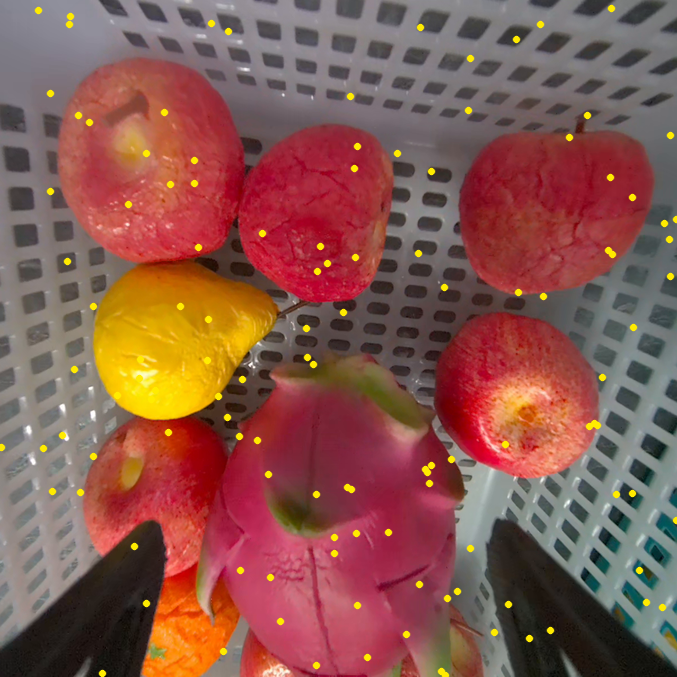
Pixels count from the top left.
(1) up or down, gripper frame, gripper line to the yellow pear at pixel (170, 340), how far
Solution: 0.03 m up.
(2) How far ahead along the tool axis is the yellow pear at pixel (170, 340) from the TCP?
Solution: Roughly 0.05 m.
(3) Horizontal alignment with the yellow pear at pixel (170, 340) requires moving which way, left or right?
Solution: Left.
